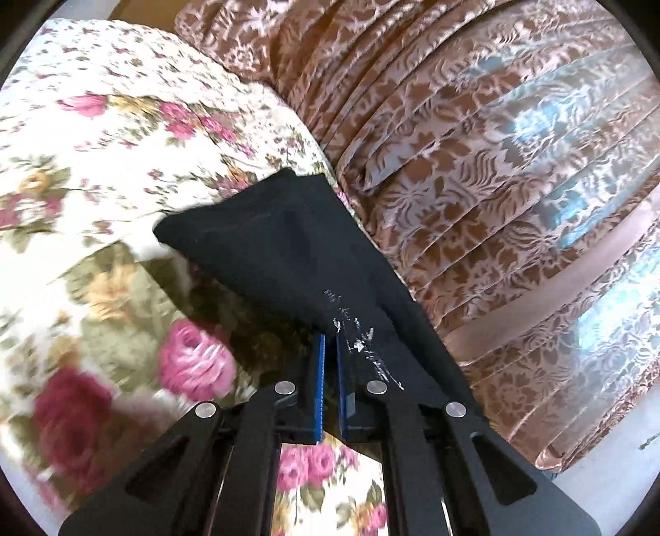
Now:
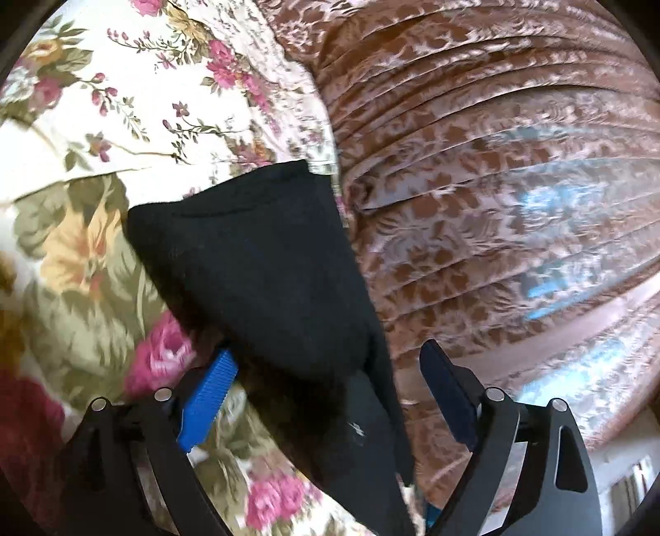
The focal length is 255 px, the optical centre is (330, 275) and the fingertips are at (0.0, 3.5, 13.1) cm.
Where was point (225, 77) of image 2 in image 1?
[184, 130]
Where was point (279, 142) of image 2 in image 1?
[255, 162]
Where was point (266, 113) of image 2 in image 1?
[234, 142]
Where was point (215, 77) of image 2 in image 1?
[175, 135]
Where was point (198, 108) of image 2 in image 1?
[170, 165]
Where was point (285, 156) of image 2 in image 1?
[265, 171]
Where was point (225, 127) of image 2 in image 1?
[199, 171]
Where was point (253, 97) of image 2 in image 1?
[216, 135]
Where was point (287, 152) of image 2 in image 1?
[268, 167]
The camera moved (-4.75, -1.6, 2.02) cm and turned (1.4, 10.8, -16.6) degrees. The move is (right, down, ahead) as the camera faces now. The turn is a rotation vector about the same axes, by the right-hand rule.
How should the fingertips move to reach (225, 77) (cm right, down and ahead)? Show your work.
In image 1: (184, 130)
Lens distortion: large, but it has little effect on this depth
Without the rotation = (184, 130) rotated by (-1.4, -10.8, 16.6) degrees = (171, 75)
Shift in x = 171 - 225 = -54 px
Pixels from centre = 171 - 330 = -159 px
Depth = (focal length * move right - pixels from centre * move ahead) / shift = (255 * (-4.75) - (-159) * 2.02) / (-54) = (-1211.25 - (-321.18)) / (-54) = -890.07 / (-54) = 16.5 cm
Right of the camera ~ -9.5 cm
Down from the camera ~ -18.1 cm
Offset = (right, down, depth) - fingertips = (-9.5, -18.1, 16.5) - (0.0, 3.5, 13.1) = (-9.5, -21.6, 3.4) cm
Between the fingers? no
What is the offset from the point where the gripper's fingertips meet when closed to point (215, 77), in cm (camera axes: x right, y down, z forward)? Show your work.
In image 1: (175, 135)
Lens distortion: large, but it has little effect on this depth
Without the rotation = (175, 135) rotated by (-1.4, -10.8, 16.6) degrees = (158, 76)
Shift in x = 158 - 215 = -57 px
Pixels from centre = 158 - 330 = -172 px
Depth = (focal length * move right - pixels from centre * move ahead) / shift = (255 * (-4.75) - (-172) * 2.02) / (-57) = (-1211.25 - (-347.44)) / (-57) = -863.81 / (-57) = 15.2 cm
Right of the camera ~ -9.9 cm
Down from the camera ~ -17.0 cm
Offset = (right, down, depth) - fingertips = (-9.9, -17.0, 15.2) - (0.0, 3.5, 13.1) = (-9.9, -20.5, 2.1) cm
Between the fingers? no
